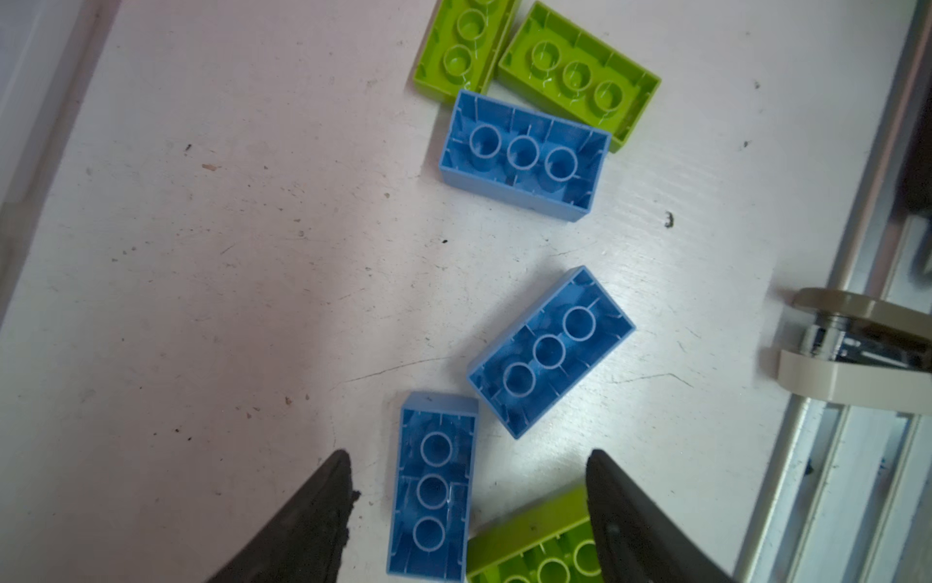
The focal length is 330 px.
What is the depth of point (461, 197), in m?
0.155
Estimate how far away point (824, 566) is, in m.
0.147
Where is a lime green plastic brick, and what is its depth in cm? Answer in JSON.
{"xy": [558, 65], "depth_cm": 14.5}
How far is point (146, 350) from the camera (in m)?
0.159
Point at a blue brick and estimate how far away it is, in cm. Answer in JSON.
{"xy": [574, 324], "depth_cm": 13.9}
